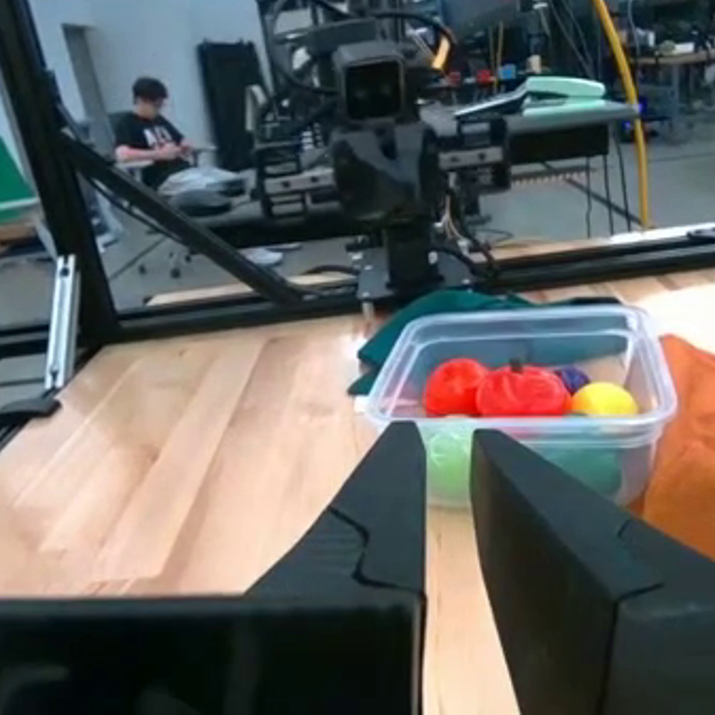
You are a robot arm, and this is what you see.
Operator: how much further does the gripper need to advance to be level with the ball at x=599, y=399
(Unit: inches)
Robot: I'd say 11.3 inches.
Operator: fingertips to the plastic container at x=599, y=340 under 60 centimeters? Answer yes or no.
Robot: yes
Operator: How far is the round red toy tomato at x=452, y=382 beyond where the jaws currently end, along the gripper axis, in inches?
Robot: Roughly 12.6 inches.
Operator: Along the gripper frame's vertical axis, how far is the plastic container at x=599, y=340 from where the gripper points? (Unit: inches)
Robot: For the arm to point straight at the plastic container at x=599, y=340, its up/down shift in the end effector's frame is 4.7 inches down.
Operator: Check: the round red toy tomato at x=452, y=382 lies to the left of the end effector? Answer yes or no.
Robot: no
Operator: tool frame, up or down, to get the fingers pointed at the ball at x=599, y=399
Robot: In the gripper's own frame, pointing straight at the ball at x=599, y=399 requires the gripper to move down.
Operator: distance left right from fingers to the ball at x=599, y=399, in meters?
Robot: Roughly 0.128 meters to the right for the ball at x=599, y=399.
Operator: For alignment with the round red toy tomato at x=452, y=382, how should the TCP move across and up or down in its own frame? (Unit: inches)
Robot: In gripper coordinates, pointing the fingers straight at the round red toy tomato at x=452, y=382 calls for a shift of 1.7 inches to the right and 5.1 inches down.
